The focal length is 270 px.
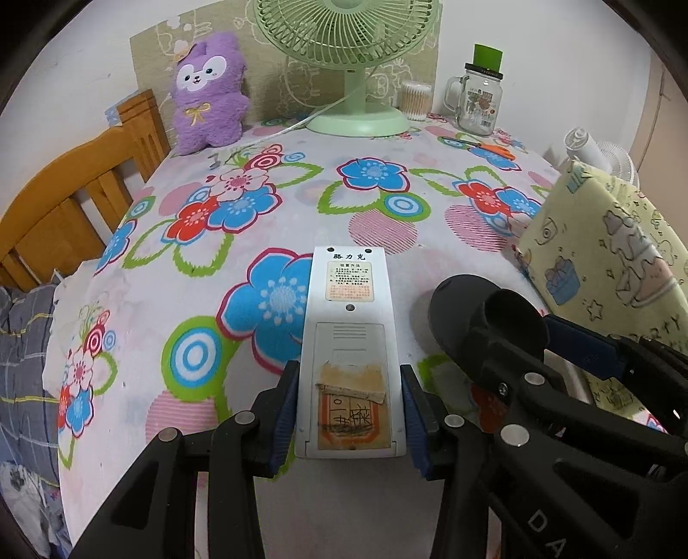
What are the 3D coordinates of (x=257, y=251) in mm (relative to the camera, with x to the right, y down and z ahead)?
(-67, -37, 189)

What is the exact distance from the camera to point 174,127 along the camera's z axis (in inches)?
11.71

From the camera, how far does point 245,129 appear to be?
377 mm

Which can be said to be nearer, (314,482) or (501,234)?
(314,482)

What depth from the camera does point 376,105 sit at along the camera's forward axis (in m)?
0.377

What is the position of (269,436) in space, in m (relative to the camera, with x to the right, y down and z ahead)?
(-0.023, 0.041, 0.070)

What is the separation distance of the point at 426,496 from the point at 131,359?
19.8 cm

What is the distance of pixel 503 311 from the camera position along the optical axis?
0.121 metres

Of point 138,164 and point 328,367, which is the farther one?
point 138,164

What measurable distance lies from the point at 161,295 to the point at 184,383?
79 mm

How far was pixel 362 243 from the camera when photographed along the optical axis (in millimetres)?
192

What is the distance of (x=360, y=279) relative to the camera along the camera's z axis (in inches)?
5.56

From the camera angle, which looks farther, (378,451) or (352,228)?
(352,228)

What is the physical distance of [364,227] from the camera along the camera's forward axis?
20.3 centimetres

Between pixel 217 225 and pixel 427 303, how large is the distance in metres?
0.186

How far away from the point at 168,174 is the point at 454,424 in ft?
1.435

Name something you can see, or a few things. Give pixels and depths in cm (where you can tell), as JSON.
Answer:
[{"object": "green fan", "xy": [357, 65]}, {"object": "glass jar mug", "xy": [480, 101]}, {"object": "white remote control", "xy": [351, 344], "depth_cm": 11.6}, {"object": "wooden chair", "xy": [73, 207]}, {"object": "purple plush", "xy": [209, 95], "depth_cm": 26.6}]

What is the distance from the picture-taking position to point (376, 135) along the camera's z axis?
1.077 feet
